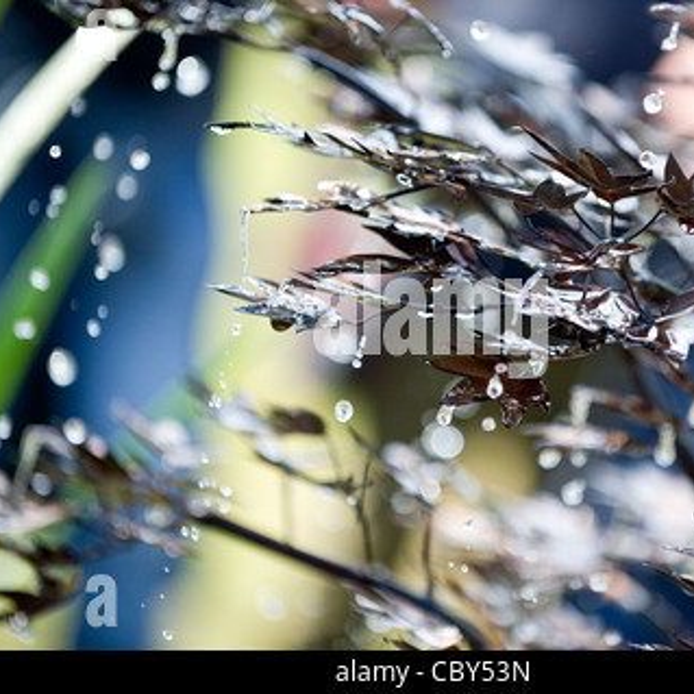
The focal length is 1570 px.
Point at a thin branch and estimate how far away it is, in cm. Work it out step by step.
Pixel: (347, 575)
Opposite edges: (201, 516), (488, 642)
Apparent span = √((488 - 201)² + (642 - 516)²) = 313 px
Real span ≈ 13.0 cm
Distance = focal length · real span / apparent span = 1570 · 13.0 / 313 = 65.2 cm
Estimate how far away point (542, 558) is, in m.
0.769
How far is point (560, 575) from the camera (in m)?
0.748
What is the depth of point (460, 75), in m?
0.834
